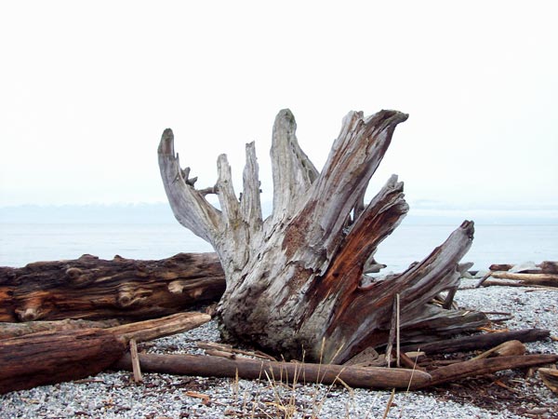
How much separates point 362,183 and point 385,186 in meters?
0.26

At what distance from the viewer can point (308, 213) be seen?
6.15 metres

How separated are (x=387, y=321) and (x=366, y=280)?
1.11 m

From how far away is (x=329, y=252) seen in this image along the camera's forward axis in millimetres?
6004

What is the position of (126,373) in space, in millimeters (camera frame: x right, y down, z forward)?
(-1313, 1409, 4875)

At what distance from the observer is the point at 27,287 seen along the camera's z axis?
20.3ft

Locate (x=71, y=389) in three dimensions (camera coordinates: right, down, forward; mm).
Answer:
(-1618, 1401, 4422)

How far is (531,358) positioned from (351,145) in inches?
113

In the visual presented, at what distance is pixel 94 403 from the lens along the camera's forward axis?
4176mm

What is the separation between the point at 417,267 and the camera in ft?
21.1

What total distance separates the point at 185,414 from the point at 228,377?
95cm

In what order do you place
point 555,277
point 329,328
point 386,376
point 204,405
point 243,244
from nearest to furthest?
point 204,405, point 386,376, point 329,328, point 243,244, point 555,277

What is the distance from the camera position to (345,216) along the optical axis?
6156 millimetres

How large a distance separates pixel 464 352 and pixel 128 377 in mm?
3888

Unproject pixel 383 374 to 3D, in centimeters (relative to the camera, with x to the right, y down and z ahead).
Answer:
(91, 143, 493)

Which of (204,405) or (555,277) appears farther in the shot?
(555,277)

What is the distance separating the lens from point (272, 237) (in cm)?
634

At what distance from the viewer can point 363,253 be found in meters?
6.10

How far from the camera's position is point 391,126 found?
20.2 feet

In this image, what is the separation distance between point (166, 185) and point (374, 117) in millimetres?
3680

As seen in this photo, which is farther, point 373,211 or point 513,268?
point 513,268

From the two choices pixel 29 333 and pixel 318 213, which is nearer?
pixel 29 333

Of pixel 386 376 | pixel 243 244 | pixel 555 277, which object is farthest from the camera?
pixel 555 277
